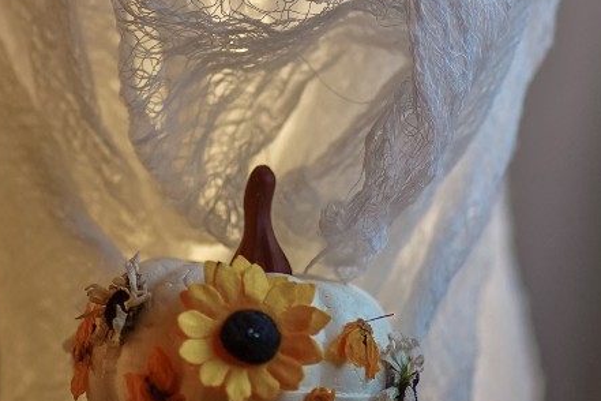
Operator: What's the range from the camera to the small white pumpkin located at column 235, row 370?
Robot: 815 mm
